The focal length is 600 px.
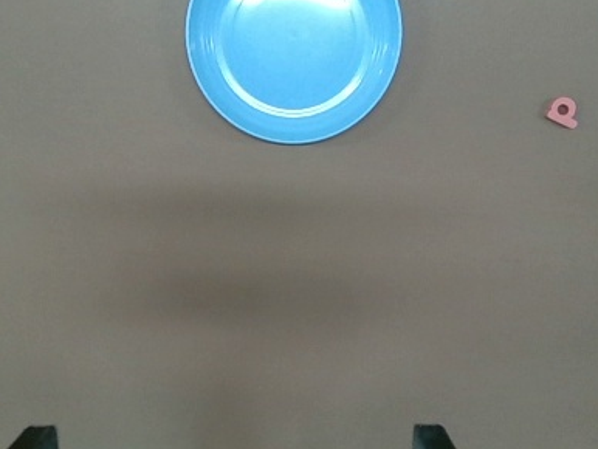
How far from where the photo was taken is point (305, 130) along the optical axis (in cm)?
57.6

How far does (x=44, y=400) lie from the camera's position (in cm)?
66.2

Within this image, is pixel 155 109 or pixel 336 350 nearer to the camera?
pixel 155 109

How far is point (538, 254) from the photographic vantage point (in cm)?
63.8

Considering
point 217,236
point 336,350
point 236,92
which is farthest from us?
point 336,350

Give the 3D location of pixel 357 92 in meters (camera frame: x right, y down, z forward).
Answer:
(0.055, -0.126, 0.570)

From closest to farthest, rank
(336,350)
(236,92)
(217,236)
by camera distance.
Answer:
(236,92) → (217,236) → (336,350)

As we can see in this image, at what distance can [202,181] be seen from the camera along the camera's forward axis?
601 millimetres

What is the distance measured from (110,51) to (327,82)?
0.21 meters

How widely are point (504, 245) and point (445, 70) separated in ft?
0.63

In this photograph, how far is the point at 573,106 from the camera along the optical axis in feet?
1.94

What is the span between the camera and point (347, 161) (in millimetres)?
602

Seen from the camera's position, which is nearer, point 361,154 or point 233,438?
point 361,154

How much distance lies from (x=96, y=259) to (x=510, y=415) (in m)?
0.49

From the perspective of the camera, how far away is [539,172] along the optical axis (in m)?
0.61

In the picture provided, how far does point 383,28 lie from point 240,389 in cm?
40.6

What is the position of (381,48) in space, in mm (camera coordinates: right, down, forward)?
(77, -164, 557)

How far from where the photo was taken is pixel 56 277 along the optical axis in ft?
2.04

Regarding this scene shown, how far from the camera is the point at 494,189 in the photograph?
61.7 cm

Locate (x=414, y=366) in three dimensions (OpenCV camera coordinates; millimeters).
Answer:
(126, 155, 667)

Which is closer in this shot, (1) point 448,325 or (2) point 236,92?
(2) point 236,92

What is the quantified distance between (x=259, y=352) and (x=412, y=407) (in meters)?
0.18

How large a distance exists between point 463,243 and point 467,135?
11.3 centimetres
